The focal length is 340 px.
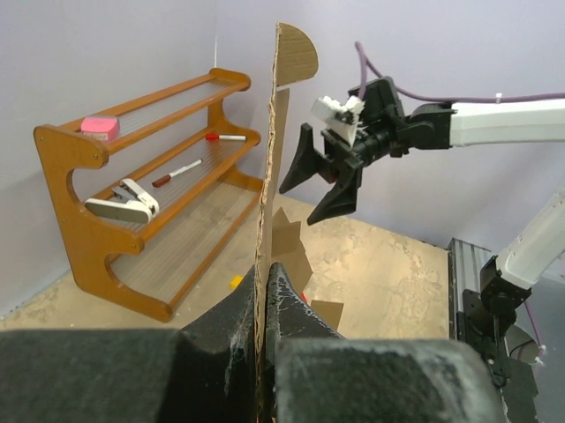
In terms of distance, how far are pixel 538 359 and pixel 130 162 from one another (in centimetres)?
85.6

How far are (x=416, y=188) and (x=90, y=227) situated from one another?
734 mm

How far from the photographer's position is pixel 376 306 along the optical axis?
68.9 centimetres

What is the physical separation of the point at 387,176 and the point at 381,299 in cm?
33.9

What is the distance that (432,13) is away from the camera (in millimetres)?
694

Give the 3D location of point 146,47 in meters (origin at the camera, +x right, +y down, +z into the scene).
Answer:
(-0.276, -0.328, 0.667)

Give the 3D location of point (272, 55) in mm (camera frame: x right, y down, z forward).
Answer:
(-36, -394, 850)

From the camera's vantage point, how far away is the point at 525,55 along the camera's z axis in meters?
0.674

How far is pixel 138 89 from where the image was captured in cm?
68.2

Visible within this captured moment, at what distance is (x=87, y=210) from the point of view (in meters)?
0.535

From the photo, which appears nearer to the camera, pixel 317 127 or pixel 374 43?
pixel 374 43

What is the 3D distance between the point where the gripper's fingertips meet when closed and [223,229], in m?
0.681

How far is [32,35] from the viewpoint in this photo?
472mm

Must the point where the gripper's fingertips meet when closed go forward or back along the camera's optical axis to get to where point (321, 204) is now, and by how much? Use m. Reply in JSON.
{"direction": "forward", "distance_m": 0.375}

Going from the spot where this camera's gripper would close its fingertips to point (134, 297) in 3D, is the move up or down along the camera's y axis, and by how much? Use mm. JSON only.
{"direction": "down", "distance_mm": 115}

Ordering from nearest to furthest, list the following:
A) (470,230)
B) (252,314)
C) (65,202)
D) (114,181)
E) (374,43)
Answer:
(252,314) → (65,202) → (114,181) → (374,43) → (470,230)

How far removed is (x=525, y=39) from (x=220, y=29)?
677mm

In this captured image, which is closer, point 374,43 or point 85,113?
point 85,113

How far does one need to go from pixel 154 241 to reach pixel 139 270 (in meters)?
0.089

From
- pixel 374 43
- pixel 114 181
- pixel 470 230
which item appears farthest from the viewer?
pixel 470 230

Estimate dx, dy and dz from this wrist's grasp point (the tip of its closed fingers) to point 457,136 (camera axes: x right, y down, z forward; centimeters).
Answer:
(25.4, -13.8, 34.3)

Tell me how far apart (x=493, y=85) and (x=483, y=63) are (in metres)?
0.052

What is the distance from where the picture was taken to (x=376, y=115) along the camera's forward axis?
53.0 centimetres

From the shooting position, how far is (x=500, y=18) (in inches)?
25.95

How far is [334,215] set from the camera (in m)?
0.544

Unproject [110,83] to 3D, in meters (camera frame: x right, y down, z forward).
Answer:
(-0.319, -0.238, 0.616)

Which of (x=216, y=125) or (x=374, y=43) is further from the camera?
(x=216, y=125)
